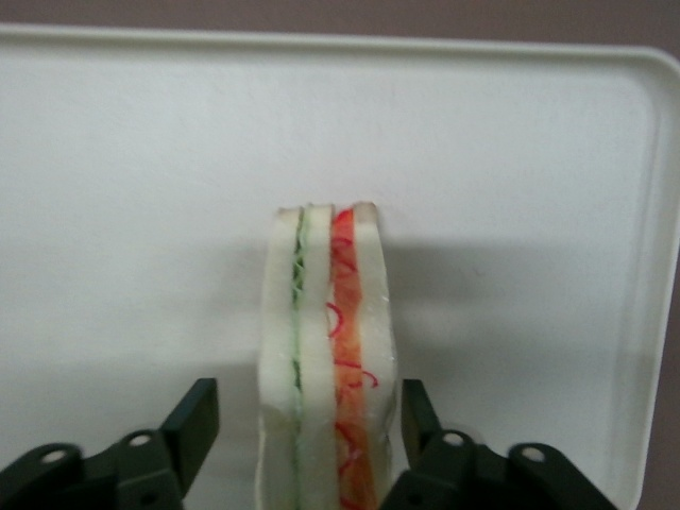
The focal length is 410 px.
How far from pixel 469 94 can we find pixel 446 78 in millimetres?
13

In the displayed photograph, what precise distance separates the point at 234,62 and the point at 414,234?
0.117 metres

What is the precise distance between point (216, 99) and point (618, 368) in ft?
0.830

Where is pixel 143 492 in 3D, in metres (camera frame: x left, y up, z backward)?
(0.041, -0.048, -0.085)

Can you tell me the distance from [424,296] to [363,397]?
8.7 centimetres

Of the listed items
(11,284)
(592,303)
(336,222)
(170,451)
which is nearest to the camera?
(170,451)

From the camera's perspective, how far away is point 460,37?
0.191m

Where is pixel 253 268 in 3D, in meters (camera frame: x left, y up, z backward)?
(0.044, -0.004, -0.203)

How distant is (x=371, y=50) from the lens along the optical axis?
0.189 m

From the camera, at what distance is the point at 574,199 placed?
20.9cm

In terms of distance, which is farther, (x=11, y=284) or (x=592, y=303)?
(x=592, y=303)

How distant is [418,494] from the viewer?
83 millimetres

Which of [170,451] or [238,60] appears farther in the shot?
[238,60]

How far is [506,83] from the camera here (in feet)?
0.646

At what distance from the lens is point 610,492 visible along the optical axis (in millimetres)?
240

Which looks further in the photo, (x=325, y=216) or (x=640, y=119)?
(x=640, y=119)

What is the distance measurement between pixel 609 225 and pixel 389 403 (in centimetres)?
15.8

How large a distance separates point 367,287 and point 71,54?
166 millimetres

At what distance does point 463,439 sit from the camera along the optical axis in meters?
0.109

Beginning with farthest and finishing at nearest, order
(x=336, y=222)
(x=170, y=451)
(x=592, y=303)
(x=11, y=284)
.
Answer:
(x=592, y=303) → (x=11, y=284) → (x=336, y=222) → (x=170, y=451)

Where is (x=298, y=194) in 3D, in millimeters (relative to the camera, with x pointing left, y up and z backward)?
(22, 32, -198)

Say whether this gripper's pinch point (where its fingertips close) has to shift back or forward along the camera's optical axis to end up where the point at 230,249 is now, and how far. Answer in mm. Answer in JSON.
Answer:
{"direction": "forward", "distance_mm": 37}

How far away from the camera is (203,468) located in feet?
0.720

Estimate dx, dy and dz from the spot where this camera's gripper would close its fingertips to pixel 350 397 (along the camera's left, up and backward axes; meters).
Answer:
(-0.015, 0.007, 0.027)

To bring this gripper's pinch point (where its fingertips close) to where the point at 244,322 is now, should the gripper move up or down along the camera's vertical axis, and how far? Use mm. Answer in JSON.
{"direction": "up", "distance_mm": 21}

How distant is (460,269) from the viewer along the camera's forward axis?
0.211m

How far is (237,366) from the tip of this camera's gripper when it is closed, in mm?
63
